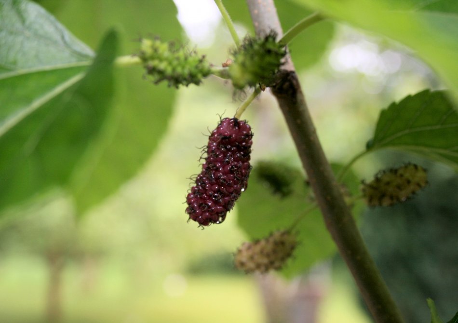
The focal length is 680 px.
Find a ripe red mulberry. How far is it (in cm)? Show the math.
Location: (222, 172)
Edges: (202, 224), (241, 120)
Apparent size = √((241 − 202)² + (224 − 120)²) = 111 px
Real size ≈ 2.6 cm
Depth = focal length × real size ÷ apparent size = 680 × 2.6 ÷ 111 = 15.9 cm
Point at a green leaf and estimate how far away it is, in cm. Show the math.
Location: (286, 213)
Edges: (249, 180), (332, 254)
Apparent size = √((332 − 249)² + (254 − 180)²) = 111 px
Real size ≈ 4.4 cm
Depth = focal length × real size ÷ apparent size = 680 × 4.4 ÷ 111 = 27.0 cm
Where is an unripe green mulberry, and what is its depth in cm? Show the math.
Location: (172, 63)
Edges: (140, 52), (207, 75)
Apparent size = √((207 − 140)² + (75 − 52)²) = 71 px
Real size ≈ 1.5 cm
Depth = focal length × real size ÷ apparent size = 680 × 1.5 ÷ 71 = 14.4 cm
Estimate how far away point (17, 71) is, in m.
0.176
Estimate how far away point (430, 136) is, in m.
0.190
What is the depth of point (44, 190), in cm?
17.0
